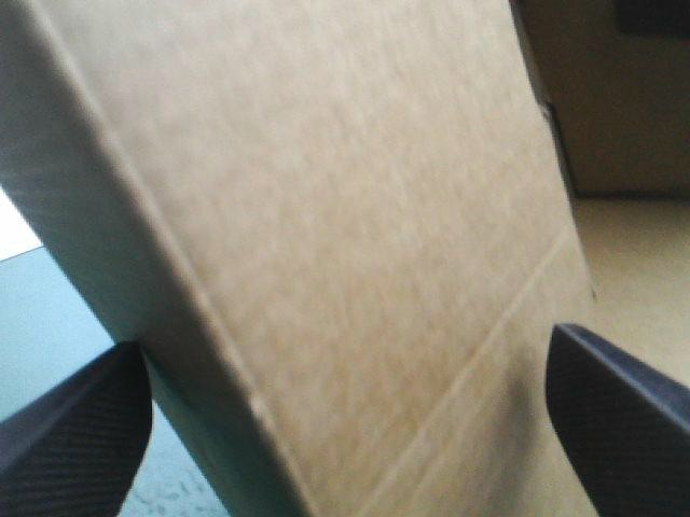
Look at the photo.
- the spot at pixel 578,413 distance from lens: 106 mm
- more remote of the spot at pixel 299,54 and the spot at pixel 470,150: the spot at pixel 470,150
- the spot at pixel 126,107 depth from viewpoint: 75 mm
